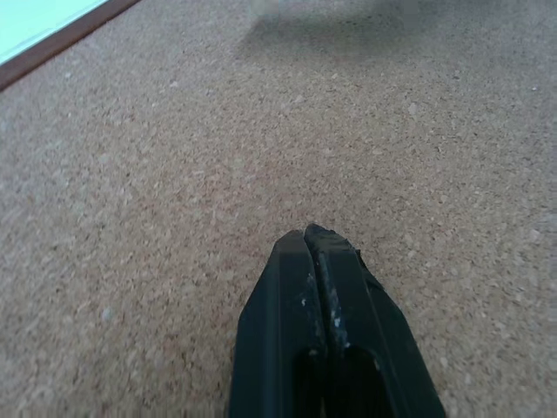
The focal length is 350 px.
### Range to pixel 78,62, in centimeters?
approximately 18.3 cm

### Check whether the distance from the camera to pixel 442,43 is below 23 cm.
yes

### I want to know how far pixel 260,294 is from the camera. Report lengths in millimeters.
approximately 73 mm

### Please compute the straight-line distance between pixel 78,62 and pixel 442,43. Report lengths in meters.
approximately 0.195 m

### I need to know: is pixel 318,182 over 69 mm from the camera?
yes

